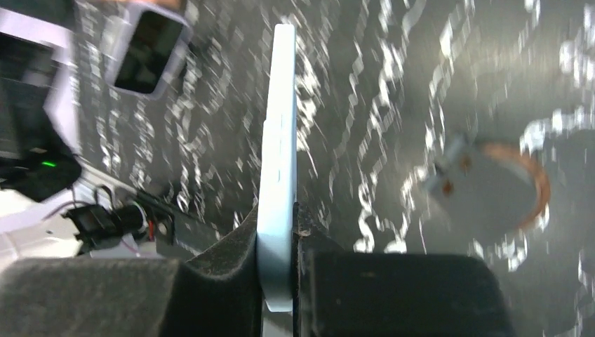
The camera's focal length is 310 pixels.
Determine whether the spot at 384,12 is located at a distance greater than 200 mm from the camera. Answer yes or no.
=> Yes.
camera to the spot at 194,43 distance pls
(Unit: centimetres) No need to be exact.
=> 48 cm.
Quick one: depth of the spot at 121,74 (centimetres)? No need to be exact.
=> Maybe 46 cm.
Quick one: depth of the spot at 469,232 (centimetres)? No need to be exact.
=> 33 cm, roughly.
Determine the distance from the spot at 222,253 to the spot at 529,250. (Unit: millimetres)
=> It comes to 348 mm.
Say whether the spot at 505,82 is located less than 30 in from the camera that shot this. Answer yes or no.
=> Yes.
